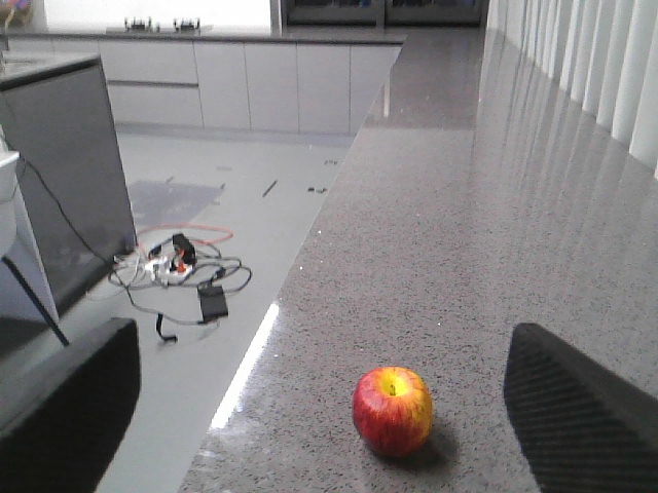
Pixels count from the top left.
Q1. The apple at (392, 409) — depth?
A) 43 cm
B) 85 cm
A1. A) 43 cm

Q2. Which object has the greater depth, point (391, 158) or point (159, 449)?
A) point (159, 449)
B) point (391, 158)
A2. A) point (159, 449)

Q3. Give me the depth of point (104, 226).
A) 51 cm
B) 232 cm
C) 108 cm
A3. B) 232 cm

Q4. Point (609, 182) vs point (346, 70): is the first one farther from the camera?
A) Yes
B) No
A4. B) No

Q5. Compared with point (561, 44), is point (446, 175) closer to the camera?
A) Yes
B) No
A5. A) Yes

